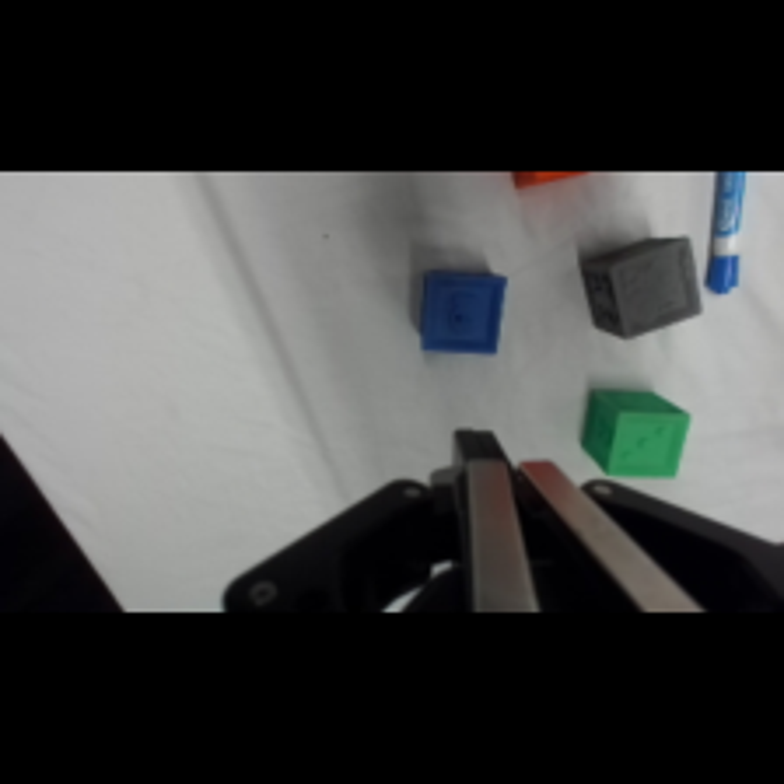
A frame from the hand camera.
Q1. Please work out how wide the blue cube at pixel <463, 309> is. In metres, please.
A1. 0.057

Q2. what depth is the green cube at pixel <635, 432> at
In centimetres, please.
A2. 33.0

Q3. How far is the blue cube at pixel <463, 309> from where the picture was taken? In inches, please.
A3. 11.9

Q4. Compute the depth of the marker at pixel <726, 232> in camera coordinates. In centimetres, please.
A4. 31.9

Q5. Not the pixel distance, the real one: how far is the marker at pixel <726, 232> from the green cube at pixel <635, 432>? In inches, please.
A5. 6.5

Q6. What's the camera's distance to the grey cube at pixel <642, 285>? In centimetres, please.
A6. 29.6

